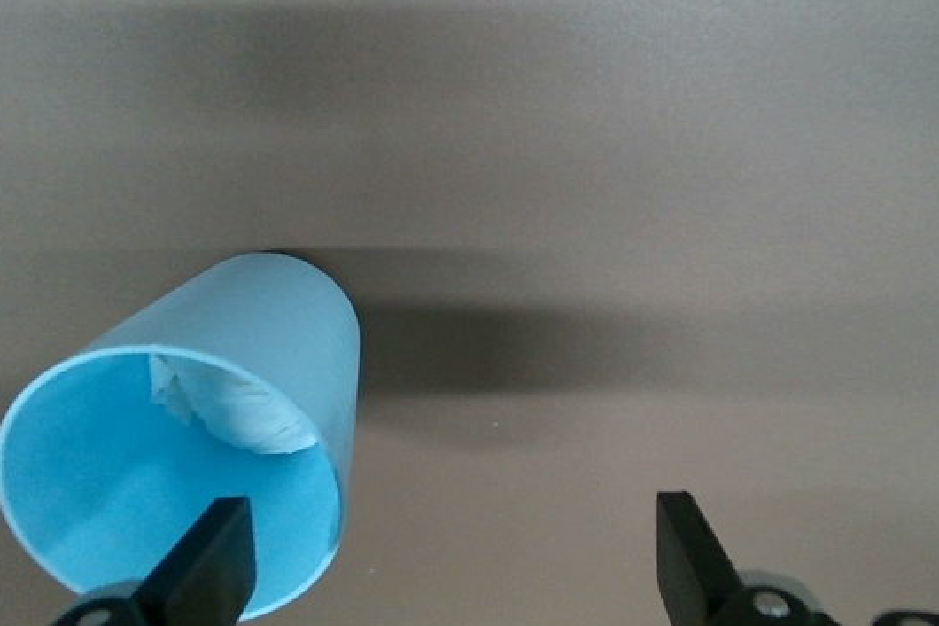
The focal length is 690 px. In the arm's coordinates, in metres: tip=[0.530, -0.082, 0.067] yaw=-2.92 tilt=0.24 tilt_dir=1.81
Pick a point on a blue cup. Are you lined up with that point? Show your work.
Blue cup: pixel (101, 479)
Where the gripper would land: (466, 356)
Gap right in the picture ≈ -0.094 m
Gap up in the picture ≈ -0.003 m
Picture right, in the arm's axes = (cos(yaw), sin(yaw)) = (cos(-2.92), sin(-2.92)) = (-0.976, -0.220)
Picture up, in the arm's axes = (-sin(yaw), cos(yaw)) = (0.220, -0.976)
Move = gap right * picture right + gap up * picture up = -0.094 * (-0.976, -0.220) + (-0.003) * (0.220, -0.976) = (0.091, 0.024) m
Target = tip + move = (0.530, -0.082) + (0.091, 0.024) = (0.621, -0.058) m
Length of the move = sqrt(0.091^2 + 0.024^2) = 0.094 m
Lined up (within 0.02 m)? 0.094 >= 0.02, so no
